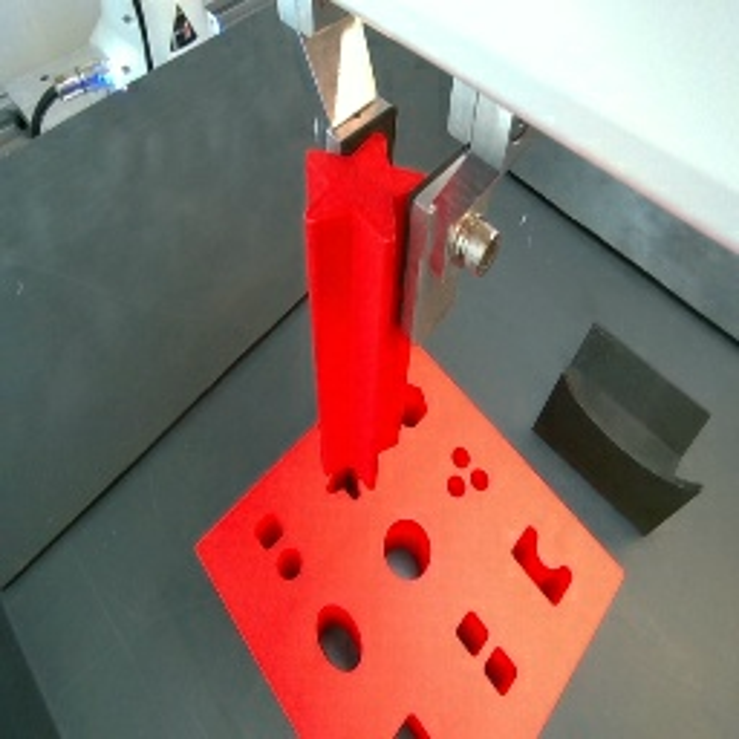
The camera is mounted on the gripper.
Query: Give me the depth of the spot at (x=342, y=330). A rough figure will do.
Result: 14 centimetres
Query: For this image, determine the depth of the spot at (x=495, y=373). A rough figure will do.
Result: 47 centimetres
Query: Given the spot at (x=474, y=454) and the spot at (x=575, y=639), return the one farther from the camera.
Result: the spot at (x=474, y=454)
Query: What distance is the spot at (x=483, y=163) from the camera at? A rough figure will do.
Result: 11 centimetres
